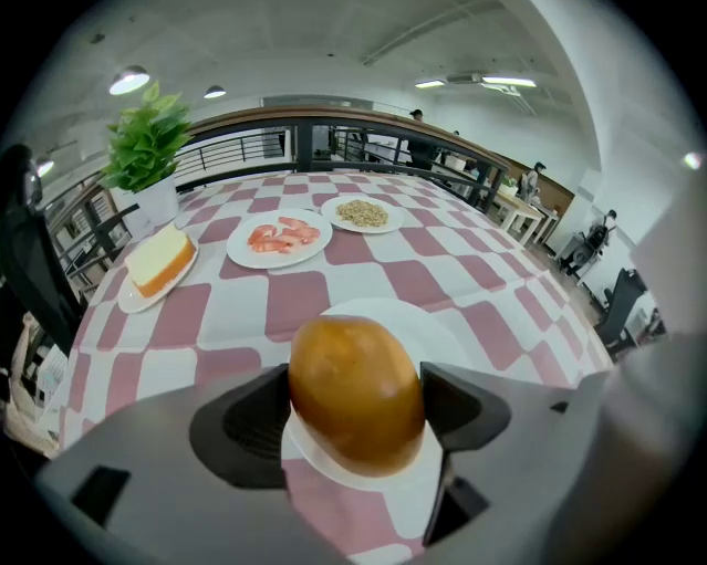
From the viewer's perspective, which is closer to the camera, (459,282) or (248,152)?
(459,282)

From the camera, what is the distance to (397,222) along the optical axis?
11.51 inches

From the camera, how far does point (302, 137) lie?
520 millimetres

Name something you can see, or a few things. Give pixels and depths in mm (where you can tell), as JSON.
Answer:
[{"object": "small white plate", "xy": [381, 318]}, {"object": "yellow cake slice", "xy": [159, 258]}, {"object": "golden-brown bread roll", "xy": [355, 390], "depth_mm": 72}, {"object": "grainy food", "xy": [362, 213], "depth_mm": 287}, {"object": "potted plant", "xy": [145, 137]}, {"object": "pink-and-white checked table", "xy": [276, 302], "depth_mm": 163}]

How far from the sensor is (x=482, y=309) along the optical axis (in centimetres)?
18.1

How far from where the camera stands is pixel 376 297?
165 mm

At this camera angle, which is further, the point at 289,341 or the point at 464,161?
the point at 464,161

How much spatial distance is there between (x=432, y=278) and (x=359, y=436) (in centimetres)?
19.5

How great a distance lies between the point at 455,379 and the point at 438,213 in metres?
0.404

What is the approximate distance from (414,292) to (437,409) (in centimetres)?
13.0

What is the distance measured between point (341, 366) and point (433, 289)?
162 millimetres

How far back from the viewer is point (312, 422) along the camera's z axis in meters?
0.075

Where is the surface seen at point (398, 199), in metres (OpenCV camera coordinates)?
(0.117, -0.216, 0.400)

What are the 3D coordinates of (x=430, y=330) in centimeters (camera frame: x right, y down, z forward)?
(7.3, 4.5, 14.6)

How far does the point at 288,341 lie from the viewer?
5.40 inches

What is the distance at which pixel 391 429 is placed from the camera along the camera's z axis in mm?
67

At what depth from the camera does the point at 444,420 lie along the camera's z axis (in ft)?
0.230

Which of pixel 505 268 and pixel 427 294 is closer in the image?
pixel 427 294
